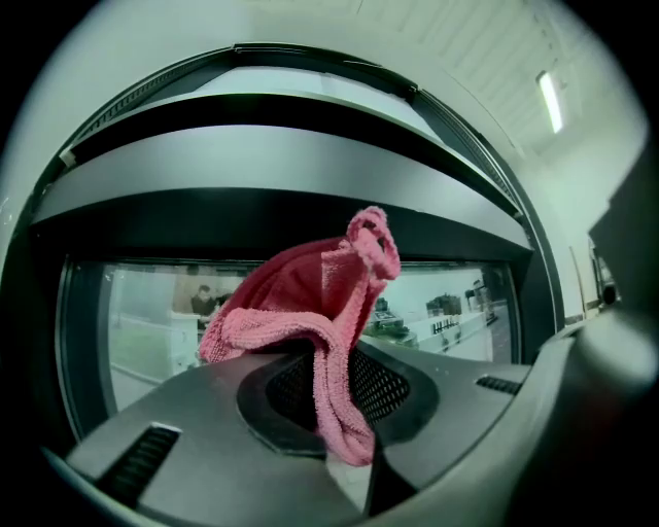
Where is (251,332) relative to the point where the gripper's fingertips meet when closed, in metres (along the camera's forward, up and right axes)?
(-0.042, 0.017, -0.047)

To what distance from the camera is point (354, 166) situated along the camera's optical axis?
0.07 meters

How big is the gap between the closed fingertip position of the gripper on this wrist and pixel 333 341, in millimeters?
37

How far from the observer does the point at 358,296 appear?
0.08 metres

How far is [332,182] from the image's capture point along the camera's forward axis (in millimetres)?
65

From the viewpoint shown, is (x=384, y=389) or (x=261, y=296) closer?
(x=384, y=389)

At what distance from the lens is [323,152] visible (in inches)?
2.79

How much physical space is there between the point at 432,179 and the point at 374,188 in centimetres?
6.2

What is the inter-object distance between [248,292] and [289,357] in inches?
1.81

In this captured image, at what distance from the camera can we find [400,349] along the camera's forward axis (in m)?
0.07

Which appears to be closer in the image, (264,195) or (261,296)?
(264,195)

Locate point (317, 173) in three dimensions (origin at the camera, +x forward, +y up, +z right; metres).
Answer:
(0.065, 0.039, -0.006)

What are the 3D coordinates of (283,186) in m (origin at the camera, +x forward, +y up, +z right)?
(0.058, 0.030, -0.019)

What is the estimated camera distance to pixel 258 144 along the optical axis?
6.2cm

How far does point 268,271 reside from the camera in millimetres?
91

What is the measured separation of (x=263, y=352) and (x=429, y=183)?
5.74 inches

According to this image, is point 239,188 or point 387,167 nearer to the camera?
point 239,188

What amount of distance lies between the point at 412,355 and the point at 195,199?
0.12 meters

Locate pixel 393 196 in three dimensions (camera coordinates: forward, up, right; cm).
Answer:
(7.4, 3.3, 3.3)

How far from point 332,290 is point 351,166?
0.07 m

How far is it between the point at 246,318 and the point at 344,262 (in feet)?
0.20

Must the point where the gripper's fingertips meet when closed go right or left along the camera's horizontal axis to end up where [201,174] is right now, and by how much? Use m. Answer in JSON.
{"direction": "left", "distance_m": 0.064}

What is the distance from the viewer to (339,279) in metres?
0.09

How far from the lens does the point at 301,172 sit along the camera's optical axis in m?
0.06
